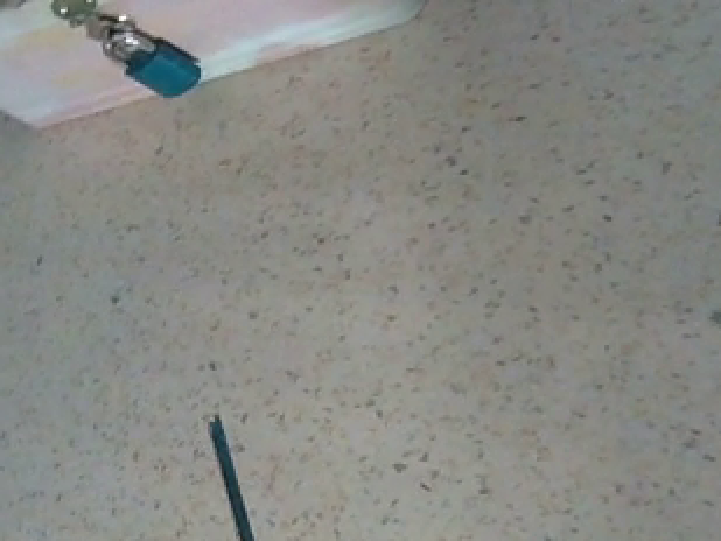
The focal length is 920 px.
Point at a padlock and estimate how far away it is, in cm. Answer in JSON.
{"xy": [159, 68], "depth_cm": 40.8}
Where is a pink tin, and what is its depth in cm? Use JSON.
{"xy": [276, 15], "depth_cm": 37.6}
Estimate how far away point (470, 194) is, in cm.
32.7
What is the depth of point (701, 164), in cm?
28.3
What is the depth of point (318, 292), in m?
0.354
